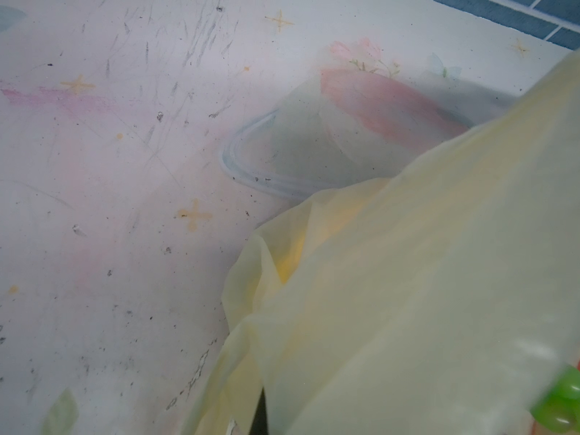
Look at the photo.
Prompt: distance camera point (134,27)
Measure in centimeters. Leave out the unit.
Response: 21.3

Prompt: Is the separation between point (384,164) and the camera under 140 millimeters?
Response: no

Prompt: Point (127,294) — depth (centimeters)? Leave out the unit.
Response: 14.9

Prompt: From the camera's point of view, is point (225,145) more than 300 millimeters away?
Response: no

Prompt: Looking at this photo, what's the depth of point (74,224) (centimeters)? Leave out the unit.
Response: 15.5

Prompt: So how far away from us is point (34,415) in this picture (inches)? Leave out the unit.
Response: 4.8

